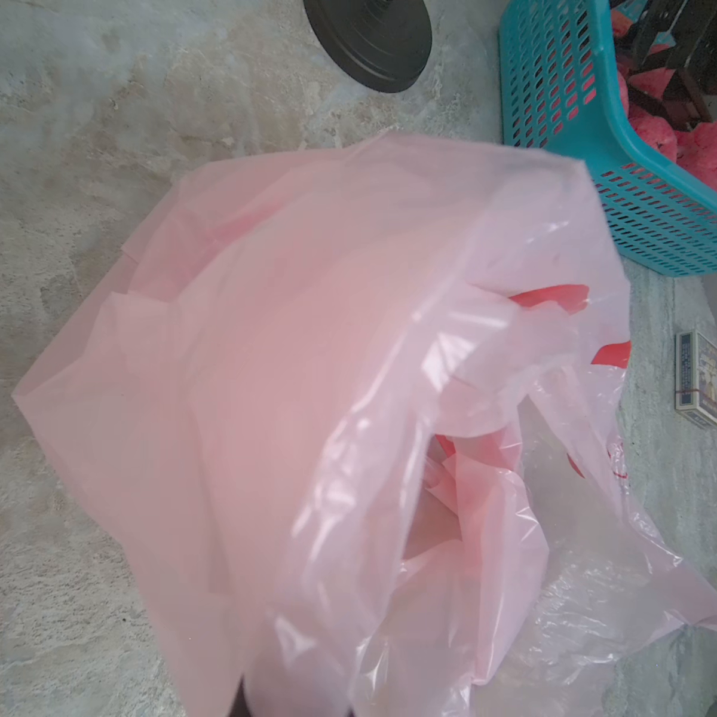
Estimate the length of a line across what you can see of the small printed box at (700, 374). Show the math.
Physical span: about 9.5 cm
Opposite edges: (700, 333), (700, 425)
Span in the image = 425 - 333 = 92 px
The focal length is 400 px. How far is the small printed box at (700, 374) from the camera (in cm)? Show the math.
Distance from the camera = focal length * physical span / span in the image = 400 * 9.5 / 92 = 41.3 cm
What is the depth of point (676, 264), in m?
0.423
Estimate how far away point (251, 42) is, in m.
0.266
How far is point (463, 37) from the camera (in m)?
0.366
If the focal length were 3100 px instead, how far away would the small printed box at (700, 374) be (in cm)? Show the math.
Distance from the camera = focal length * physical span / span in the image = 3100 * 9.5 / 92 = 320.1 cm
